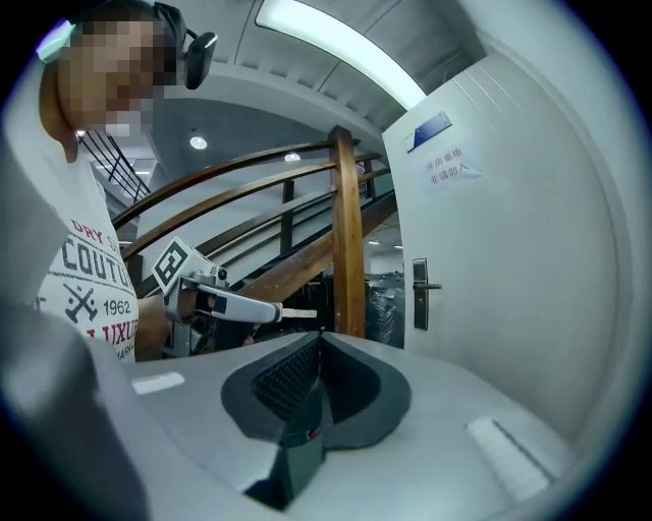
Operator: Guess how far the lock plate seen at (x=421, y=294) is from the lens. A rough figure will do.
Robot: 66 centimetres
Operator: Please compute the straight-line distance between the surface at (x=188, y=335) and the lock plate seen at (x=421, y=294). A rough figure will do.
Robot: 81 centimetres
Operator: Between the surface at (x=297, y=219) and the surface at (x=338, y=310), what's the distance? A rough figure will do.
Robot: 168 centimetres
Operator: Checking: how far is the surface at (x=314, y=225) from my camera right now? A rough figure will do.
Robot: 240 centimetres
